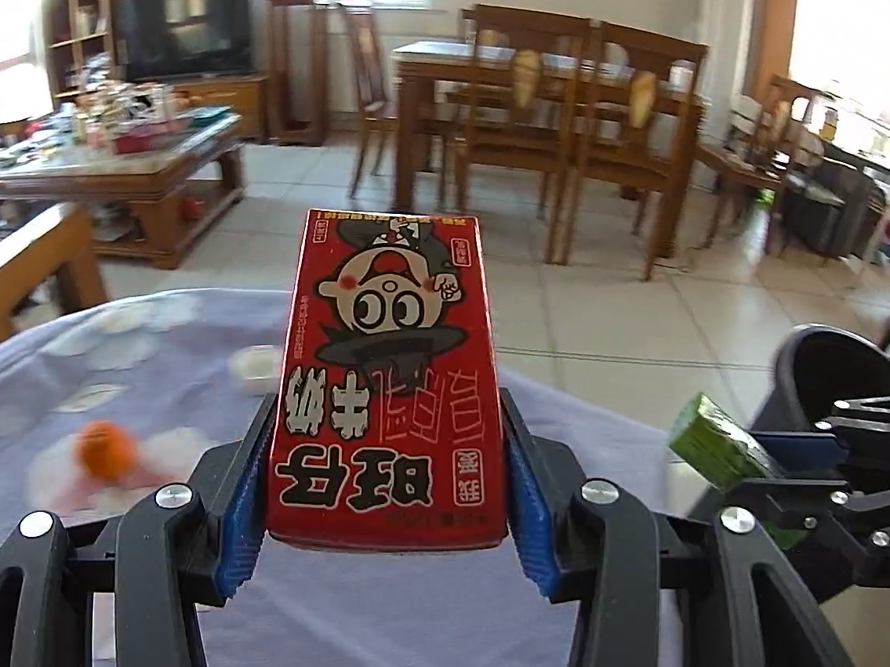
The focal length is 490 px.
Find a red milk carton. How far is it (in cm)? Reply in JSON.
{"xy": [391, 373], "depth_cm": 9.7}
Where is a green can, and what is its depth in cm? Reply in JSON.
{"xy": [717, 447], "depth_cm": 14.1}
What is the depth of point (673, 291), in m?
1.746
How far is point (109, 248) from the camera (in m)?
1.782
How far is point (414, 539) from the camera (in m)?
0.082
